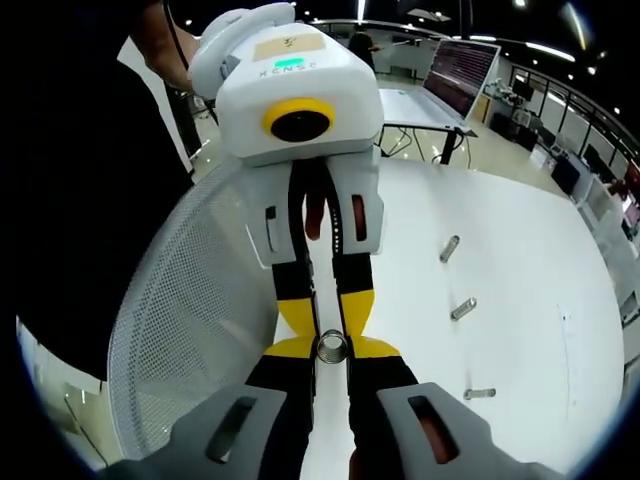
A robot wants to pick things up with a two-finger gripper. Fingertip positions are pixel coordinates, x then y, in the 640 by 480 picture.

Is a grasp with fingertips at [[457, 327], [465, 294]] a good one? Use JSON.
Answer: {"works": true}

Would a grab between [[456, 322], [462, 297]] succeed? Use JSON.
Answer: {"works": true}

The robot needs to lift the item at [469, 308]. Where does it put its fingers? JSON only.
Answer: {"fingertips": [[459, 320], [465, 300]]}

